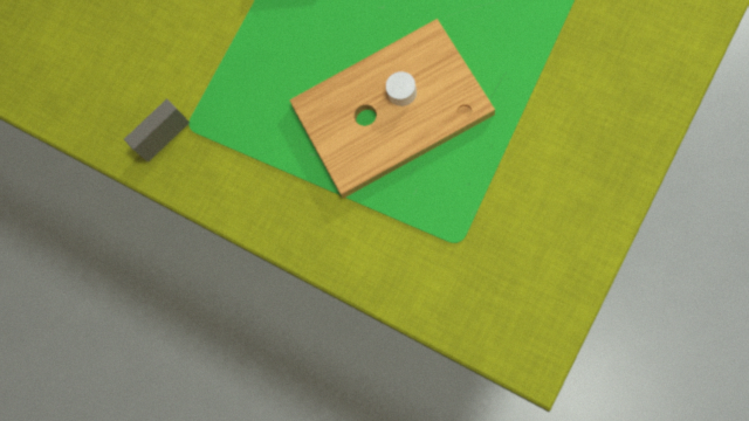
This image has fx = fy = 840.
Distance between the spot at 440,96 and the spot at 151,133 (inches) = 10.0
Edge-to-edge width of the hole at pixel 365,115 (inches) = 0.8
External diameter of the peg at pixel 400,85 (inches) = 1.0
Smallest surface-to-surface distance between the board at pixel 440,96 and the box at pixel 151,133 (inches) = 3.8
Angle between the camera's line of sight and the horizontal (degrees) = 72
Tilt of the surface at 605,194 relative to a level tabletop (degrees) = 0
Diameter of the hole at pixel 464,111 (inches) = 0.5
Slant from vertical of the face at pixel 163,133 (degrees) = 0
